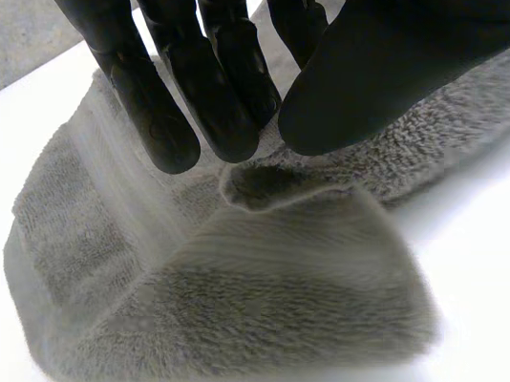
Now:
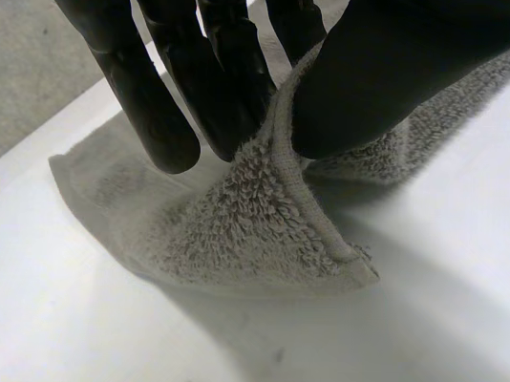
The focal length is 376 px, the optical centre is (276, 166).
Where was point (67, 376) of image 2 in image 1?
out of view
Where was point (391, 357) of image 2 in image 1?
out of view
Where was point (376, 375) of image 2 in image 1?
out of view
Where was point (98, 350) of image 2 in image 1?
out of view
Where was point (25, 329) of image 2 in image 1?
out of view
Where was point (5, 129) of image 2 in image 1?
out of view
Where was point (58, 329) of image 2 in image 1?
out of view
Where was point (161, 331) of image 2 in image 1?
[7, 366]
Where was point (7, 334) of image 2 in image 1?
out of view
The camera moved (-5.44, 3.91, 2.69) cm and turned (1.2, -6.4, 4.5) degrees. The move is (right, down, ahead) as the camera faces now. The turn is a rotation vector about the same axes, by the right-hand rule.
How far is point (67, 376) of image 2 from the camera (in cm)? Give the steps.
In image 1: out of view, so can't triangulate
Estimated depth ≈ 18.7 cm
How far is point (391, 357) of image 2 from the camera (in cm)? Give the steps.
In image 1: out of view, so can't triangulate
Estimated depth ≈ 12.8 cm
